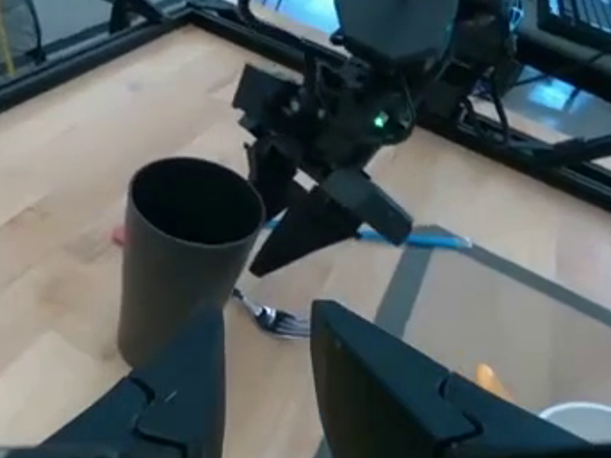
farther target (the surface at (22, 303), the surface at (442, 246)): The surface at (442, 246).
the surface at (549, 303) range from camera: 57.2 cm.
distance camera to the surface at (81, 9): 274.7 cm.
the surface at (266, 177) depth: 43.8 cm.
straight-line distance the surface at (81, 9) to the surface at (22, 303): 280.3 cm.
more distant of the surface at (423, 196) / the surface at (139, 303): The surface at (423, 196).
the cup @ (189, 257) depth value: 29.1 cm.
